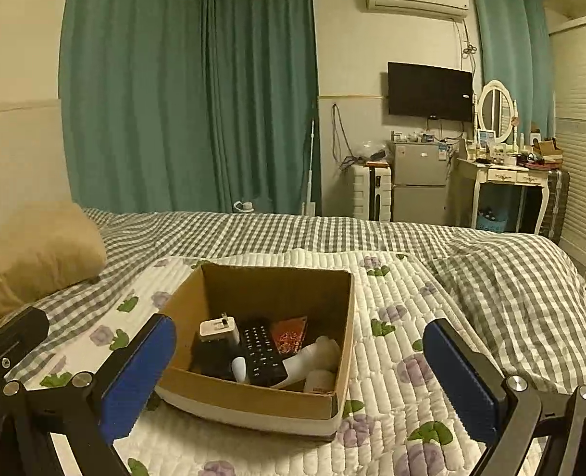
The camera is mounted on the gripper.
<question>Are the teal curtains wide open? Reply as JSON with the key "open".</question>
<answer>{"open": false}</answer>
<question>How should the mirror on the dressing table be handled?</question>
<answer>Gently, avoiding knocks to the glass.</answer>
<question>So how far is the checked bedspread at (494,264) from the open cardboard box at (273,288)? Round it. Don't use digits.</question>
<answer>Thirty-two centimetres</answer>
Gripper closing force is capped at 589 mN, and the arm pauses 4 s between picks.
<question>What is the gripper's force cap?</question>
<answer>The gripper's closing force is capped at 589 mN.</answer>
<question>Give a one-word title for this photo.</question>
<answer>Bedroom</answer>
